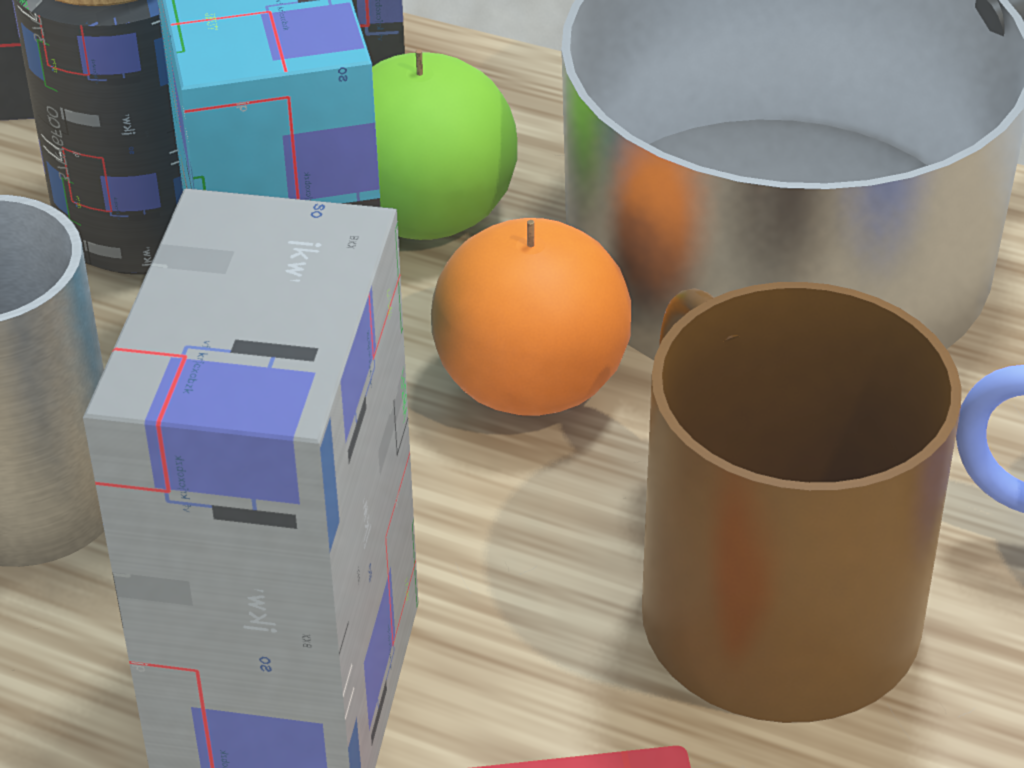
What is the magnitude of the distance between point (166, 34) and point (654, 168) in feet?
0.558

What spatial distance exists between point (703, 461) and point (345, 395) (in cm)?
11.6

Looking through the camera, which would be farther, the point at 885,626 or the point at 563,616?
the point at 563,616

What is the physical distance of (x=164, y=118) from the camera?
0.827 metres

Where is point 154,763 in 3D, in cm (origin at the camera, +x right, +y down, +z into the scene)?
(-10.6, 11.2, 67.2)

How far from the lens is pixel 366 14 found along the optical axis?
3.056ft

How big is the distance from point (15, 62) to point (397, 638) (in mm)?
346

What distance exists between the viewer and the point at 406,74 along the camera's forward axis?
2.813 feet

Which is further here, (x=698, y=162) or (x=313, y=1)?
(x=698, y=162)

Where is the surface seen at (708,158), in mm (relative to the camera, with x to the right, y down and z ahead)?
(80, -91, 922)

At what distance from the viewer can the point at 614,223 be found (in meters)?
0.813

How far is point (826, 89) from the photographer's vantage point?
927 millimetres

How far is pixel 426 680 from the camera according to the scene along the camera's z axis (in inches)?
28.65

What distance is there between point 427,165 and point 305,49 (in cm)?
15.3

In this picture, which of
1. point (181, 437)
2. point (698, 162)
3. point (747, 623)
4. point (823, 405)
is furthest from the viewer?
point (698, 162)

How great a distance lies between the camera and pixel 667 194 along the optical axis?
2.564 ft

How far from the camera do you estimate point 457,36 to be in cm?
99.6
